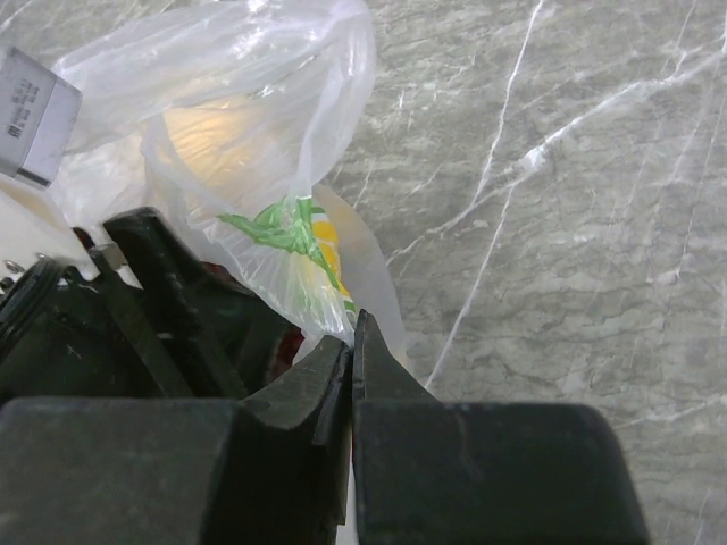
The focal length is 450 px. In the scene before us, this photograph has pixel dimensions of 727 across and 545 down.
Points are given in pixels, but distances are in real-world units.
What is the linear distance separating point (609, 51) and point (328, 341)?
29.2 cm

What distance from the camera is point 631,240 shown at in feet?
0.82

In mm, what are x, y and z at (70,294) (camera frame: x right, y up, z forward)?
(-104, -8, 153)

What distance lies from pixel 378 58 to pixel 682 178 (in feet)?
0.74

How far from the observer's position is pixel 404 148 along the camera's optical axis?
12.33 inches

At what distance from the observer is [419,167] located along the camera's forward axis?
30.5 cm

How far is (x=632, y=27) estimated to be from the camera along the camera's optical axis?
292mm

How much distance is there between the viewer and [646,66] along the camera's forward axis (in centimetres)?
28.0

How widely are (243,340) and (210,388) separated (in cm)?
3.2

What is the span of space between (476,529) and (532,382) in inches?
9.19

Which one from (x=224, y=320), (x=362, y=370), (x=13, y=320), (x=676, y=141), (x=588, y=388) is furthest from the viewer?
(x=676, y=141)

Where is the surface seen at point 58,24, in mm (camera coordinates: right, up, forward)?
(-352, 276, 496)

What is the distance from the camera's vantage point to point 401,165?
12.20 inches

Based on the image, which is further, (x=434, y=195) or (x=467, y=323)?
(x=434, y=195)

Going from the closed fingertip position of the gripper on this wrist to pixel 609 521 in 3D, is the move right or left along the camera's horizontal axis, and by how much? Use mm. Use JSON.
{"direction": "right", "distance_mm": 21}

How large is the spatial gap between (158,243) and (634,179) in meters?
0.26

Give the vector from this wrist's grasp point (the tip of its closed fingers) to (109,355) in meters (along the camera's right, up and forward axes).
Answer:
(-0.089, -0.012, 0.010)

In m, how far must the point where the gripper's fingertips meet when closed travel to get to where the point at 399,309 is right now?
0.13

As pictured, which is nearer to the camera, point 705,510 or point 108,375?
point 108,375

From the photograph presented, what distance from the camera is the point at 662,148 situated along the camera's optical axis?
0.26 metres

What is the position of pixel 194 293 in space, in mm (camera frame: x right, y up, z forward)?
(-72, -9, 181)

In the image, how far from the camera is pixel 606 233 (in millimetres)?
256

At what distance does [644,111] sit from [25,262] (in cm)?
32.6

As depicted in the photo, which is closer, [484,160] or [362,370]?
[362,370]

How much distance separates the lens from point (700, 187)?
249 mm

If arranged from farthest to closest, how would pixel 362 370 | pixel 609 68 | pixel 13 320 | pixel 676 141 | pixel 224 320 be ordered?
pixel 609 68
pixel 676 141
pixel 224 320
pixel 13 320
pixel 362 370

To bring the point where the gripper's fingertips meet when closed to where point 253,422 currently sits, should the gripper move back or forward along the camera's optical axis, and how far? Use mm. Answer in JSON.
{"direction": "back", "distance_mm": 109}
